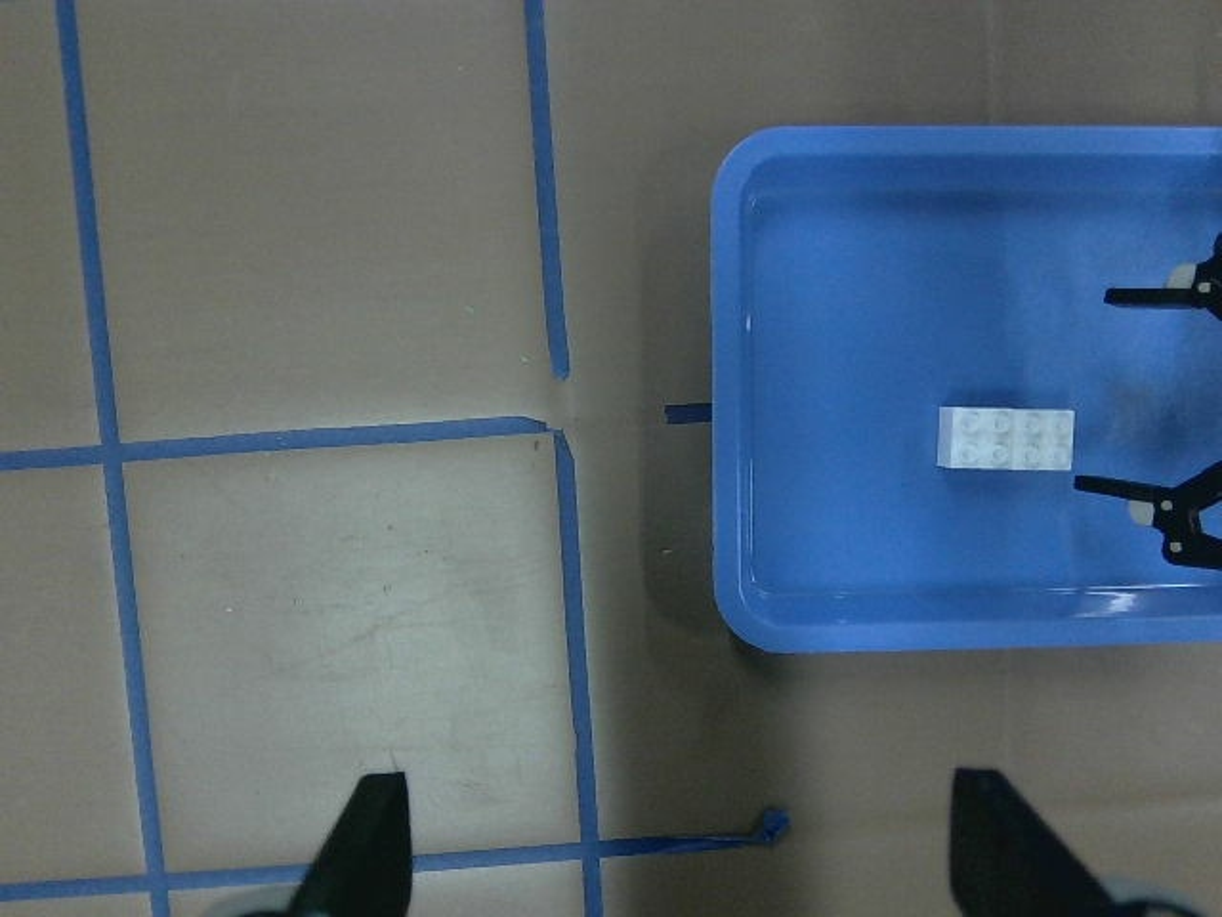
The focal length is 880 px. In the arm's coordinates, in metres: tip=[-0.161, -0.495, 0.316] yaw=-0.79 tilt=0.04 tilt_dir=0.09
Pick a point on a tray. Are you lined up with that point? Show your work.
Tray: at (905, 272)
Going straight down, the gripper lands at: (623, 523)
Gap right in the picture ≈ 0.154 m
Gap up in the picture ≈ 0.135 m
Picture right, in the arm's axes = (cos(yaw), sin(yaw)) = (cos(-0.79), sin(-0.79)) = (0.704, -0.710)
Picture up, in the arm's axes = (-sin(yaw), cos(yaw)) = (0.710, 0.704)
Move = gap right × picture right + gap up × picture up = 0.154 × (0.704, -0.710) + 0.135 × (0.710, 0.704) = (0.204, -0.014) m
Goal = tip + move = (-0.161, -0.495) + (0.204, -0.014) = (0.043, -0.509) m
Length of the move = √(0.204² + (-0.014)²) = 0.204 m
Lined up (within 0.02 m)? 0.204 ≥ 0.02, so no
